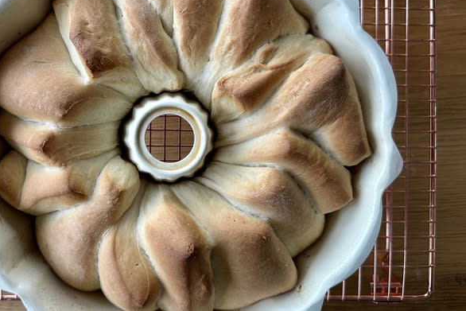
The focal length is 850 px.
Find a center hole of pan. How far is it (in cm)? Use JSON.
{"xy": [169, 138], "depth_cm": 48.8}
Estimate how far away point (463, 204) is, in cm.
49.1
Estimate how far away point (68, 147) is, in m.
0.397
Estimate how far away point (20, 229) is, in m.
0.422
